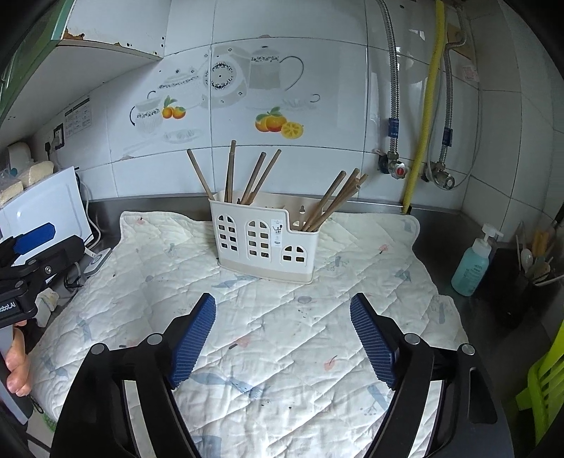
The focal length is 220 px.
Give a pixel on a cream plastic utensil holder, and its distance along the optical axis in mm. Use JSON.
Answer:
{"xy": [264, 243], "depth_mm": 367}

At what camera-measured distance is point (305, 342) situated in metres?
0.281

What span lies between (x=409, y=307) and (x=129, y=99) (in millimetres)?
772

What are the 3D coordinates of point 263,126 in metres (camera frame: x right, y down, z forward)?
(-0.037, -0.234, 0.406)

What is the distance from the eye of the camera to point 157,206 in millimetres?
485

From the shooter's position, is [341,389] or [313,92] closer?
[341,389]

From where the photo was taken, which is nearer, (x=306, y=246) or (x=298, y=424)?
(x=298, y=424)

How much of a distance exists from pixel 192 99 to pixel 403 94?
0.458 meters

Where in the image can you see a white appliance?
(38, 207)

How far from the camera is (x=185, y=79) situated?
347 millimetres

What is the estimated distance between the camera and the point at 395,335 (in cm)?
7.3

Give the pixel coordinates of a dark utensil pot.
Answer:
(521,274)

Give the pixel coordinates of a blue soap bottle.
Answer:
(474, 264)

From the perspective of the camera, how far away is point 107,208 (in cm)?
50.5

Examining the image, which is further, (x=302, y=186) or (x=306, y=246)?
(x=302, y=186)

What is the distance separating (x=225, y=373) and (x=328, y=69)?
55.0cm

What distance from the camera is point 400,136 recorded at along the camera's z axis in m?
0.386

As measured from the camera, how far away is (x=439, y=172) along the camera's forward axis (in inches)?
14.52

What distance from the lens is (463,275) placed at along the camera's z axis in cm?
34.0

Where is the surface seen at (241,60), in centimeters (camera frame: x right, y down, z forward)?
(-8.2, -36.9, 32.9)

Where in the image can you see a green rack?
(542, 380)

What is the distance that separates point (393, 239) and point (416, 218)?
7.8cm

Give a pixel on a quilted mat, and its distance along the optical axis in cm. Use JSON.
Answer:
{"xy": [267, 328], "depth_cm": 30.4}
